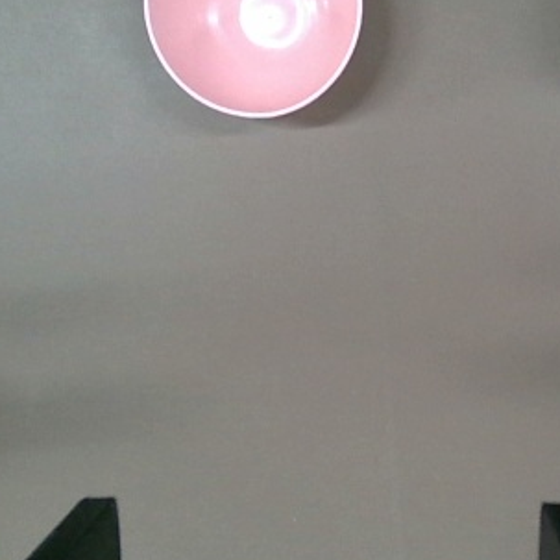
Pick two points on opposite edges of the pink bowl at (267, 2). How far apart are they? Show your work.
True span ≈ 13.4 cm
Edge pixels: (145, 2), (361, 2)
Span in pixels = 361 − 145 = 216 px
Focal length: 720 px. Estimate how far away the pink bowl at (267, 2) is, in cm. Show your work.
Depth = focal length × true span / span in pixels = 720 × 13.4 / 216 = 44.7 cm
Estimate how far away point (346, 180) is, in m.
0.51
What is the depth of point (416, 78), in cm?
48.9
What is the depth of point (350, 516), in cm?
55.4
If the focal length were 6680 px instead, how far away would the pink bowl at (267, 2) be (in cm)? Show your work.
Depth = focal length × true span / span in pixels = 6680 × 13.4 / 216 = 414.4 cm
